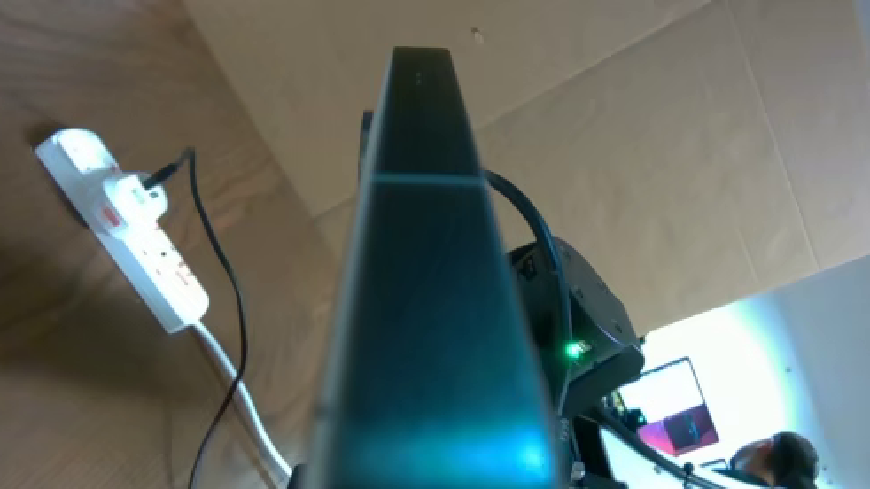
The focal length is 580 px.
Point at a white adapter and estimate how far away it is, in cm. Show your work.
Position in the image: (121, 209)
Edges: (68, 130), (203, 312)
Size in the image = sqrt((203 - 68)**2 + (312 - 130)**2) = 227 px
True size ~ 20.2 cm
Depth = focal length * true size / size in the image = 580 * 20.2 / 227 = 51.6 cm
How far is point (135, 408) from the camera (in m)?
0.493
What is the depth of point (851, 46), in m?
0.692
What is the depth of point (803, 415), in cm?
343.8
